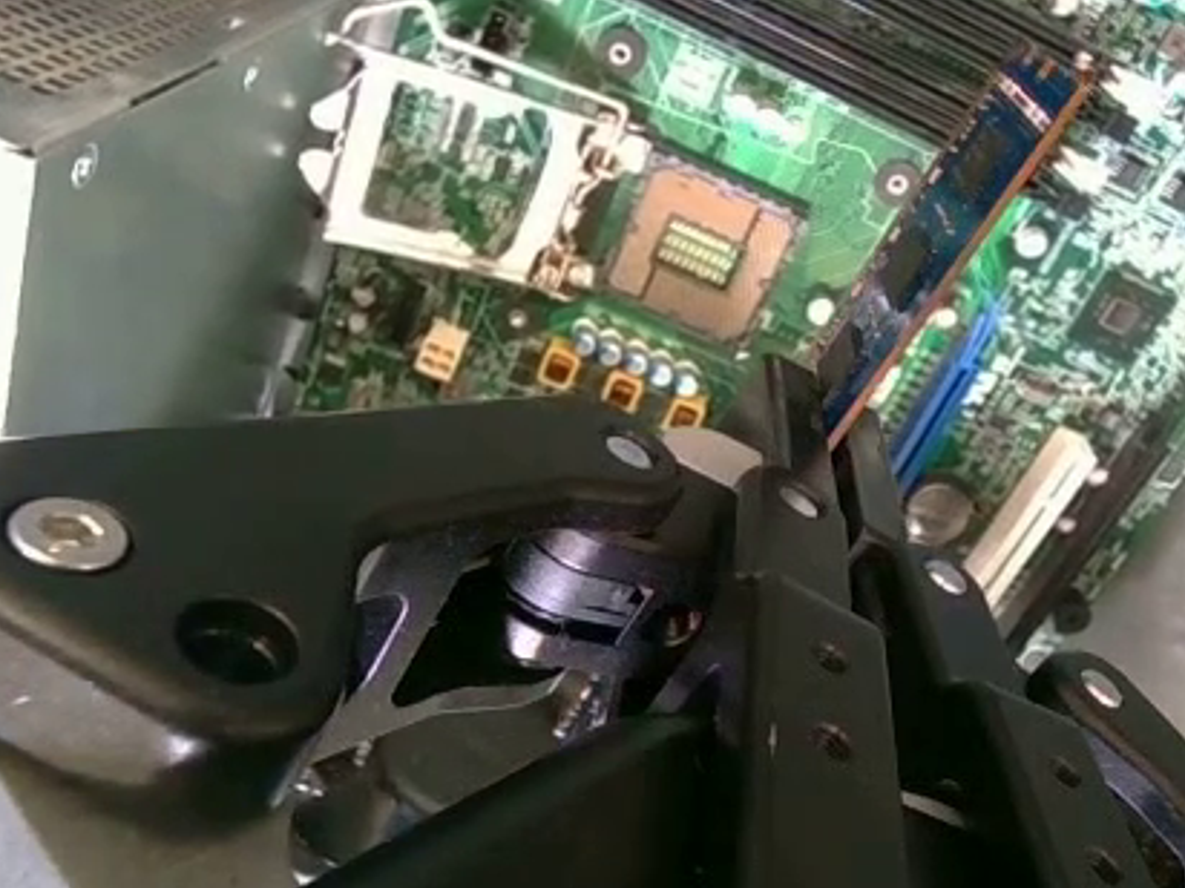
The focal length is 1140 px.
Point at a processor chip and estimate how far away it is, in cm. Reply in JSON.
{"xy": [706, 242], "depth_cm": 29.5}
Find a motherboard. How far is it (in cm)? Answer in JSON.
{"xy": [691, 44], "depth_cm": 27.1}
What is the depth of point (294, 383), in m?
0.320
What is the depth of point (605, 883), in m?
0.070
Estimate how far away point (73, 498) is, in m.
0.073
